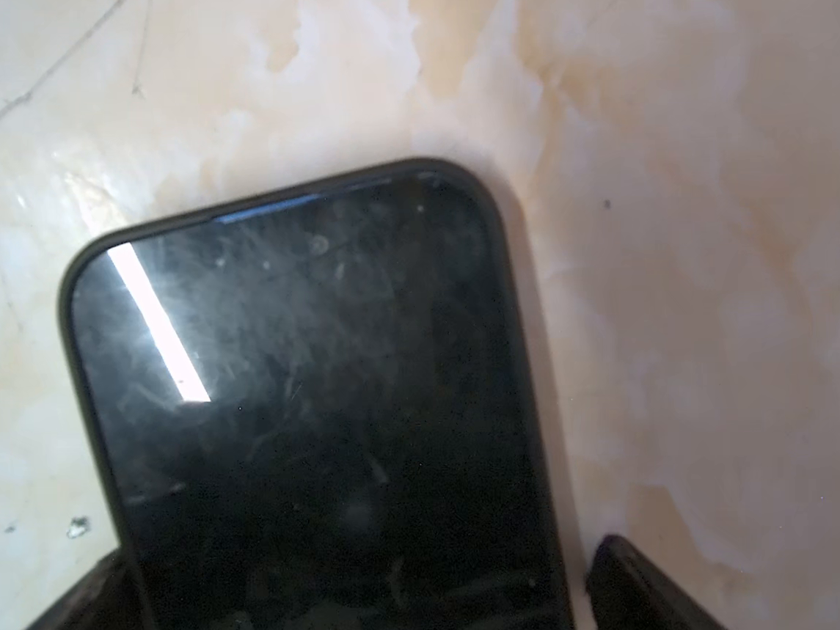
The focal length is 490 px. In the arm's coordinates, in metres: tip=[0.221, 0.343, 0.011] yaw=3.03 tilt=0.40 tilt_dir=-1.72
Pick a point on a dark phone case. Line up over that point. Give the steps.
Dark phone case: at (442, 169)
Where the gripper would land: (358, 568)
Gap right in the picture ~ 0.014 m
Gap up in the picture ~ 0.069 m
Picture right, in the arm's axes = (cos(yaw), sin(yaw)) = (cos(3.03), sin(3.03)) = (-0.994, 0.111)
Picture up, in the arm's axes = (-sin(yaw), cos(yaw)) = (-0.111, -0.994)
Move = gap right * picture right + gap up * picture up = 0.014 * (-0.994, 0.111) + 0.069 * (-0.111, -0.994) = (-0.022, -0.067) m
New position = tip + move = (0.221, 0.343) + (-0.022, -0.067) = (0.199, 0.276) m
Length of the move = sqrt((-0.022)**2 + (-0.067)**2) = 0.071 m
Lined up already (within 0.02 m)? 0.071 >= 0.02, so no
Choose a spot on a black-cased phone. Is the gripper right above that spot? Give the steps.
Black-cased phone: at (295, 331)
Where the gripper would land: (358, 568)
Gap right in the picture ~ -0.011 m
Gap up in the picture ~ 0.044 m
Picture right, in the arm's axes = (cos(yaw), sin(yaw)) = (cos(3.03), sin(3.03)) = (-0.994, 0.111)
Picture up, in the arm's axes = (-sin(yaw), cos(yaw)) = (-0.111, -0.994)
Move = gap right * picture right + gap up * picture up = -0.011 * (-0.994, 0.111) + 0.044 * (-0.111, -0.994) = (0.006, -0.045) m
New position = tip + move = (0.221, 0.343) + (0.006, -0.045) = (0.227, 0.298) m
Length of the move = sqrt(0.006**2 + (-0.045)**2) = 0.045 m
Lined up (within 0.02 m)? 0.045 >= 0.02, so no
